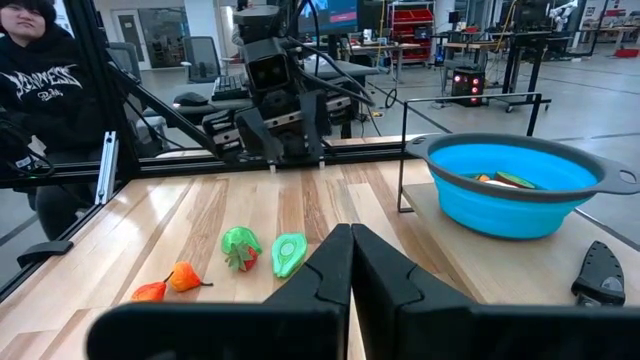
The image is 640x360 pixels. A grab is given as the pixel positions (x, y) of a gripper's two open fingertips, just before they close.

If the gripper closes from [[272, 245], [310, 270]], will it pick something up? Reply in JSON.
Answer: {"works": true}

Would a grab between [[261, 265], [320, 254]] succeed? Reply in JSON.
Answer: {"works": true}

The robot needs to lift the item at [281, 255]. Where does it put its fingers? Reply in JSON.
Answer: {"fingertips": [[264, 262], [316, 256]]}

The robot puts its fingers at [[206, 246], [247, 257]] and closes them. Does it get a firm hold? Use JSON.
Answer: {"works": false, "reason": "finger_hits_object"}

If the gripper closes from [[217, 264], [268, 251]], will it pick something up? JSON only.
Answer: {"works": true}

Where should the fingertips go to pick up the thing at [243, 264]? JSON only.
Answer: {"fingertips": [[215, 251], [260, 264]]}

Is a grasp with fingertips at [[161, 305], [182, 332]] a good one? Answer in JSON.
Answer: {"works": false, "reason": "finger_hits_object"}

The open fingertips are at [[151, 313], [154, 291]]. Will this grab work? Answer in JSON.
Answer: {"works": true}

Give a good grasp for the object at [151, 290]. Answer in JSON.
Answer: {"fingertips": [[133, 301], [170, 304]]}

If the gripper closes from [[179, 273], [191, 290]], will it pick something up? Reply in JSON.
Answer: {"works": true}

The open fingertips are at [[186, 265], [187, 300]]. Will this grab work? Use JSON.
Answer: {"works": true}

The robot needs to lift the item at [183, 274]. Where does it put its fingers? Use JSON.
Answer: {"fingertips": [[163, 284], [208, 276]]}

